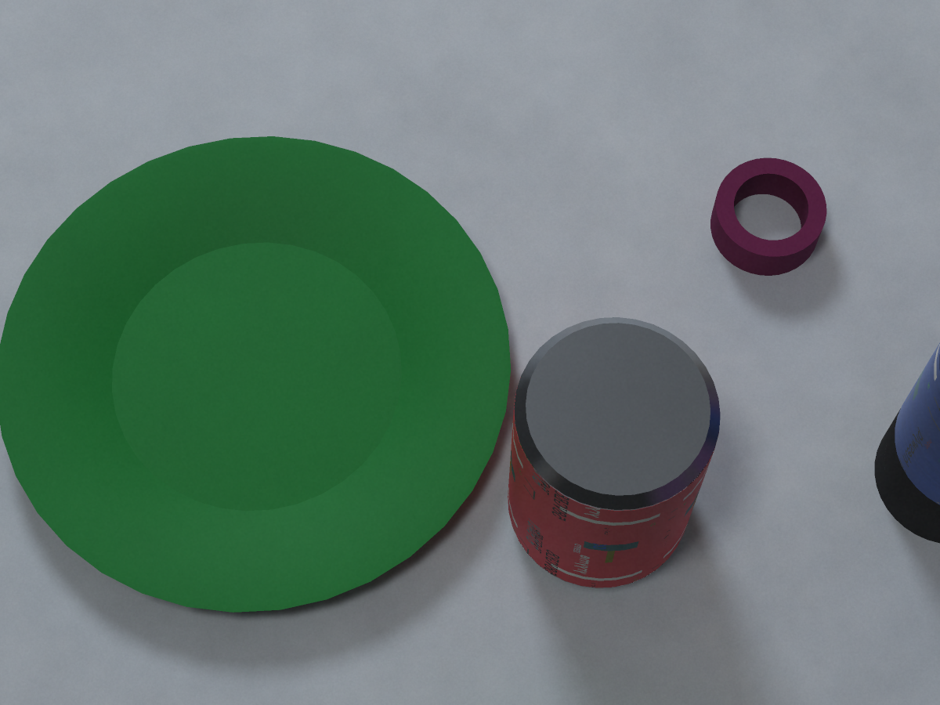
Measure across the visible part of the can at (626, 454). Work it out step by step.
Physical size ≈ 7.1 cm
Opposite edges: (511, 442), (708, 464)
Size in the image = √((708 - 511)² + (464 - 442)²) = 198 px
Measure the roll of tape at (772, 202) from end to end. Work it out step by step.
Physical size ≈ 5.1 cm
Opposite edges: (745, 270), (789, 161)
Size in the image = √((789 - 745)² + (270 - 161)²) = 118 px
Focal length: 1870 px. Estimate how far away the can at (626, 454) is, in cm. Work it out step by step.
Depth = focal length · physical size / size in the image = 1870 · 7.1 / 198 = 67.1 cm
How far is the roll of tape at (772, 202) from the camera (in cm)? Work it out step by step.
Depth = focal length · physical size / size in the image = 1870 · 5.1 / 118 = 80.8 cm
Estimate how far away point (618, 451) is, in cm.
65.9
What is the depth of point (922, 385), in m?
0.693
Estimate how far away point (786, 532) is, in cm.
76.3
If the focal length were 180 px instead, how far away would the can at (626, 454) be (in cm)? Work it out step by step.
Depth = focal length · physical size / size in the image = 180 · 7.1 / 198 = 6.5 cm
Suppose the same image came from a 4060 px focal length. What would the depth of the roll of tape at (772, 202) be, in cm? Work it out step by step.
Depth = focal length · physical size / size in the image = 4060 · 5.1 / 118 = 175.5 cm
